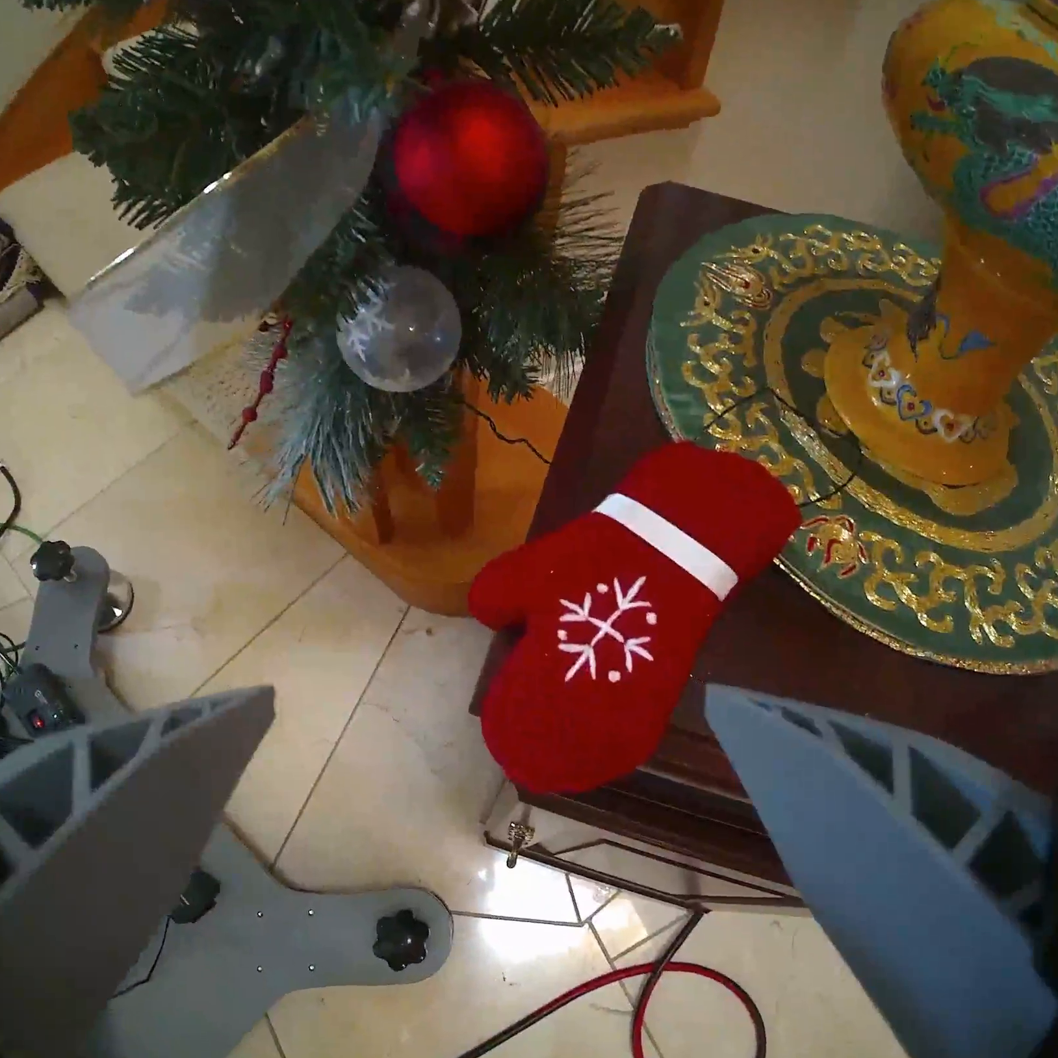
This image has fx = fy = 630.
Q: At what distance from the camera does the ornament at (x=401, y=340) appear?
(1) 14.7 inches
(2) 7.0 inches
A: (1) 14.7 inches
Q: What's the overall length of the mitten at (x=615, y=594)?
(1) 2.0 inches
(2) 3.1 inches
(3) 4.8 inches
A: (3) 4.8 inches
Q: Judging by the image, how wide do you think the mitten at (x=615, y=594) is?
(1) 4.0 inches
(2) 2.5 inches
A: (2) 2.5 inches
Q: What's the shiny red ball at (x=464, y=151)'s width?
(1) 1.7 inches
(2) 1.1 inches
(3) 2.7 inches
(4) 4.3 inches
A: (3) 2.7 inches
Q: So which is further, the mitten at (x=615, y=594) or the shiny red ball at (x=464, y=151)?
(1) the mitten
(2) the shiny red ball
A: (2) the shiny red ball
